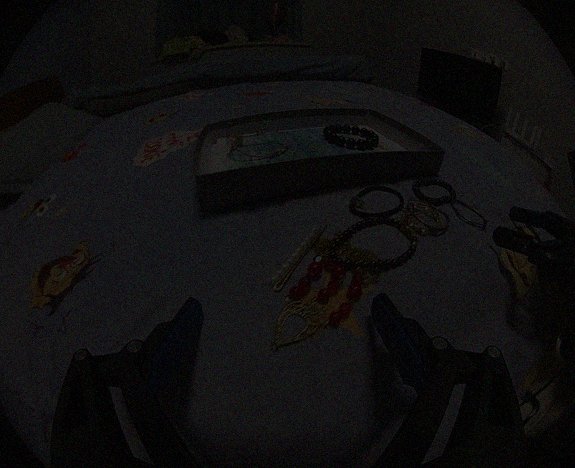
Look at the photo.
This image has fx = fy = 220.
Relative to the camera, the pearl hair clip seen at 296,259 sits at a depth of 6 in.
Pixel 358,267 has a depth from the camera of 6 in.
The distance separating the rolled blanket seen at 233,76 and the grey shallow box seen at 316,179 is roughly 42 in.
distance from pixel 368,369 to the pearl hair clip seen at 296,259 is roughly 3 in
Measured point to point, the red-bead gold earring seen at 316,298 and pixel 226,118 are 18 in apart.
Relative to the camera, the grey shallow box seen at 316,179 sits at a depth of 8 in.
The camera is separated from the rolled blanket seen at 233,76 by 34 in.
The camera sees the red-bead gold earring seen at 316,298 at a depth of 5 in.
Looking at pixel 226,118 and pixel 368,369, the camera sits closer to pixel 368,369.
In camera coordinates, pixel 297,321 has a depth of 5 in.
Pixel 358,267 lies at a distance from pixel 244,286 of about 3 in.
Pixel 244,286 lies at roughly 5 in from the camera.
